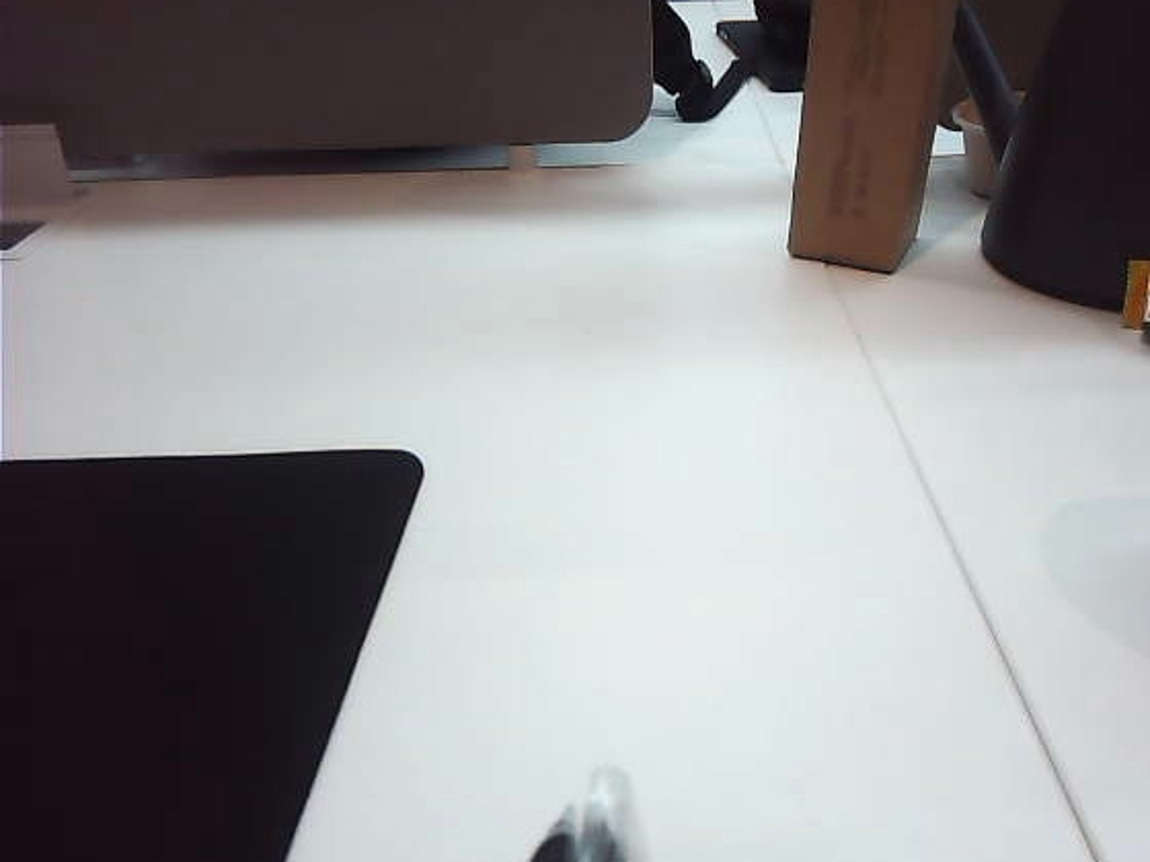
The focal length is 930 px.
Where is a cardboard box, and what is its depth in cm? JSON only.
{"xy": [875, 120], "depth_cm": 51.1}
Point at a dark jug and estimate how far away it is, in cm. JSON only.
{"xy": [1138, 144], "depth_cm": 46.5}
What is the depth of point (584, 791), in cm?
25.9
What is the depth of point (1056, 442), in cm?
40.1
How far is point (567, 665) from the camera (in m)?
0.298
